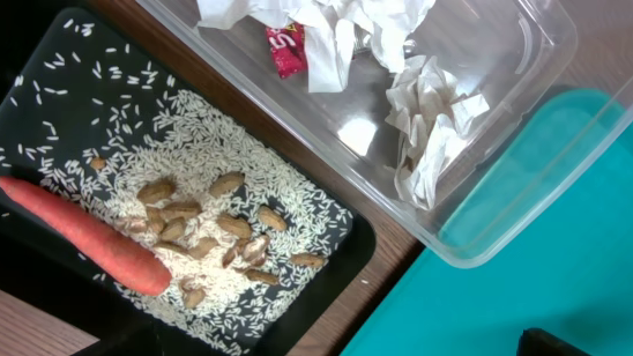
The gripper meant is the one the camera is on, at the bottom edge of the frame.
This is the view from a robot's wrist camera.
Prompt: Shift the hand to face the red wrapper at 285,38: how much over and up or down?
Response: Left: 3.2 cm and up: 6.5 cm

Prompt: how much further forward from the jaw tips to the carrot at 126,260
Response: 15.4 cm

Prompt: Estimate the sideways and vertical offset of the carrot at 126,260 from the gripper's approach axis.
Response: Left: 15.3 cm and down: 8.0 cm

